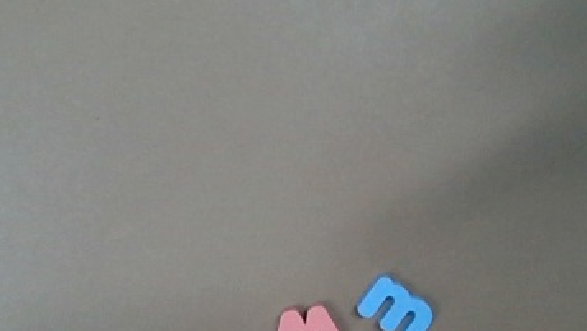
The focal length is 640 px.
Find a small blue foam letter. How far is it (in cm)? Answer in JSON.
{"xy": [385, 289], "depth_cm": 32.8}
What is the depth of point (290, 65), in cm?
31.8
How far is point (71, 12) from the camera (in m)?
0.316
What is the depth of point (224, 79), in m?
0.320
